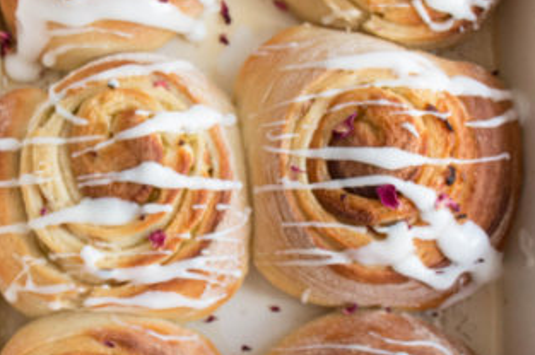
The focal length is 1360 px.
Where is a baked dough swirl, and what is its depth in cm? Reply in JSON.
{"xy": [376, 168], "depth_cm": 48.6}
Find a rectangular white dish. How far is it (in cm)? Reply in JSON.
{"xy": [501, 325], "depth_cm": 52.6}
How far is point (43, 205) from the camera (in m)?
0.495
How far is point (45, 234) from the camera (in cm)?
49.4
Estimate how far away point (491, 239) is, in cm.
50.6
